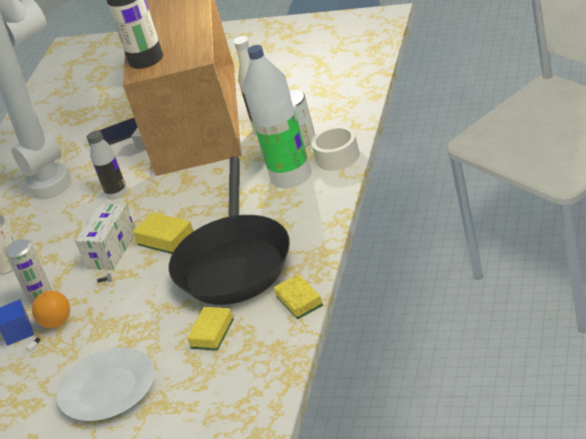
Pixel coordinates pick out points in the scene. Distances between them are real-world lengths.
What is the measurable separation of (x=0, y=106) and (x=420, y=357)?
235.6 cm

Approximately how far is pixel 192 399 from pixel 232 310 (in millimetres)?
228

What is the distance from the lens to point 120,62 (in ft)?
11.25

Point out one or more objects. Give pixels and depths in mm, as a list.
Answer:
- box (105, 237): 2719 mm
- pan (231, 253): 2698 mm

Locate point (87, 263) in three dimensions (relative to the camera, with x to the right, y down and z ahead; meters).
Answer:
(-0.412, 0.089, 2.763)

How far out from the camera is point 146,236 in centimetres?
275.6

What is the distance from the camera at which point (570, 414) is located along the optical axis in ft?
11.26

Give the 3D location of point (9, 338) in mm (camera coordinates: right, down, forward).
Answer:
(-541, 228, 2629)

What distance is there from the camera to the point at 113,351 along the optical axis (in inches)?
99.59

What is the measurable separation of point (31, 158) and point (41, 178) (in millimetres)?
68

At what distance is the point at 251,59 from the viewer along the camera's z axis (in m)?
2.69

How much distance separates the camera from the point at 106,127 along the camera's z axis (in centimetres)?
317.9

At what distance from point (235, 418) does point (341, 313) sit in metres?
1.61

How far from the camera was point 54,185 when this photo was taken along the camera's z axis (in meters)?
3.00

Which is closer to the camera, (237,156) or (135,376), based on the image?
(135,376)

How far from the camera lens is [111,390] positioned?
2.46 m

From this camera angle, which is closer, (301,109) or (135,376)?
(135,376)

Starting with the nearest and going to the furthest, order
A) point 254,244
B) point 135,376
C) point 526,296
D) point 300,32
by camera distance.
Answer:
point 135,376 → point 254,244 → point 300,32 → point 526,296
